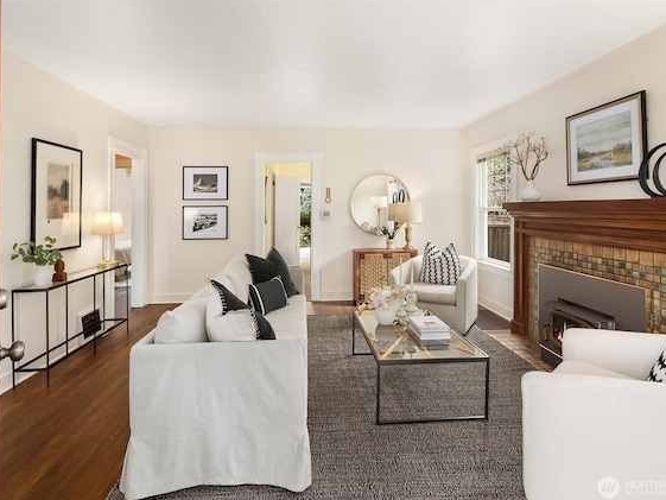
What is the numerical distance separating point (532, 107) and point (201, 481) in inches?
172

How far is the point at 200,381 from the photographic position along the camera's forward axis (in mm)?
1831

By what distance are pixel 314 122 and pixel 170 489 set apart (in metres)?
4.62

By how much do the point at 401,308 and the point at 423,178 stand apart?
3187mm

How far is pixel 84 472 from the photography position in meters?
2.02

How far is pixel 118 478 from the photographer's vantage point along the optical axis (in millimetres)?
1972

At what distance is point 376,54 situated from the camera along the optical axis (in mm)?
3221

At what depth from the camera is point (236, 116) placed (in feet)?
16.9

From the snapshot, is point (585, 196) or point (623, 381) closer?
point (623, 381)

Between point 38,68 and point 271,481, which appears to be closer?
point 271,481

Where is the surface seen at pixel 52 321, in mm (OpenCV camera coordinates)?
(-2370, 603, 3535)

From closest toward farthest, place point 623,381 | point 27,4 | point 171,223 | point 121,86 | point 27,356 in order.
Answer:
point 623,381 → point 27,4 → point 27,356 → point 121,86 → point 171,223

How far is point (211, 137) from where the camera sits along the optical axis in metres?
5.75

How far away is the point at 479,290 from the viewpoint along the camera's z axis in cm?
570

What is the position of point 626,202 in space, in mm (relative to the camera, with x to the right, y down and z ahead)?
(1909, -309, 2785)

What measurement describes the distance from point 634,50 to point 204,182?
189 inches

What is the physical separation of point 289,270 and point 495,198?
281 cm

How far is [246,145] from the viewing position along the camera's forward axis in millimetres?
5799

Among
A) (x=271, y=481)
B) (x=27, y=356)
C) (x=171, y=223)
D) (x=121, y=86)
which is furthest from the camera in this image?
(x=171, y=223)

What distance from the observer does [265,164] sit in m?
6.18

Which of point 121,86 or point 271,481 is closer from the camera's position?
point 271,481

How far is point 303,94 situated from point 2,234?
2820 mm

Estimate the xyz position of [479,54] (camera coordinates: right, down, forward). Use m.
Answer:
(1.11, -1.49, 3.24)
